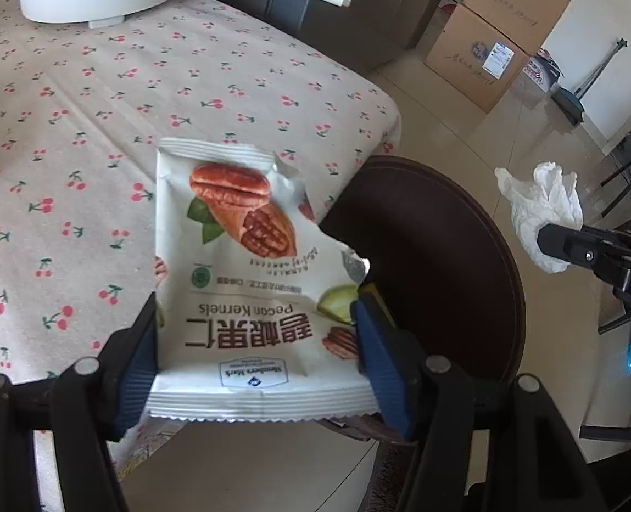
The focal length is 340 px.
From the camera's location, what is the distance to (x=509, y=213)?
2.829ft

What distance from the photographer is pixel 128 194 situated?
178mm

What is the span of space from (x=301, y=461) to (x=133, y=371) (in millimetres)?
454

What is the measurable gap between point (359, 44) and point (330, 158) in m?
0.568

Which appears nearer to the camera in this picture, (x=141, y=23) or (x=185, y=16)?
(x=141, y=23)

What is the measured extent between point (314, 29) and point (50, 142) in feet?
1.478

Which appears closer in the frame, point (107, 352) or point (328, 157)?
point (107, 352)

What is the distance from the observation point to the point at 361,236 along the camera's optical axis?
1.374 feet

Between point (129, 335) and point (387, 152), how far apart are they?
329 mm

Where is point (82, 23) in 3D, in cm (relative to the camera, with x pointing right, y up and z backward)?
(-25.9, 26.3, -24.7)

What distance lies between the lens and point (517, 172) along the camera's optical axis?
99.2cm

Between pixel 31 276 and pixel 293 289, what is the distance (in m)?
0.145

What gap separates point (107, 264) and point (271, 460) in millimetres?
396

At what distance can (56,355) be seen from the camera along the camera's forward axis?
0.125 meters

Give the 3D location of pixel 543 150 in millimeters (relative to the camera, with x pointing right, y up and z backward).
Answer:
(1046, 418, -1209)

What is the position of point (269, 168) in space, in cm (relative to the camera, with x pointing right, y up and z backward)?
(-1.7, 3.2, -12.2)

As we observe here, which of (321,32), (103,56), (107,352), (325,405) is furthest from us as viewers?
(321,32)

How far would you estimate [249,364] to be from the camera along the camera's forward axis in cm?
10.0

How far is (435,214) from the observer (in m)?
0.364

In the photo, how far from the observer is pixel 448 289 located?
1.305ft

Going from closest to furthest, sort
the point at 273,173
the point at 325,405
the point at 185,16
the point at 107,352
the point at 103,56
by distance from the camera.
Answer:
the point at 107,352 < the point at 325,405 < the point at 273,173 < the point at 103,56 < the point at 185,16

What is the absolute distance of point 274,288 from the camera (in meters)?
0.118

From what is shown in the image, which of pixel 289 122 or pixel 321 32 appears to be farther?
pixel 321 32
